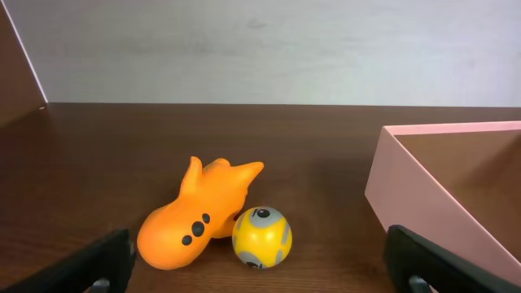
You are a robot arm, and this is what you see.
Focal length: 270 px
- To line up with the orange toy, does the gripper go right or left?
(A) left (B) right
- A
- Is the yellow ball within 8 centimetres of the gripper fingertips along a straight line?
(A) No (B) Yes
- A
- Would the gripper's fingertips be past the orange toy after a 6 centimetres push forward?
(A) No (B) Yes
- A
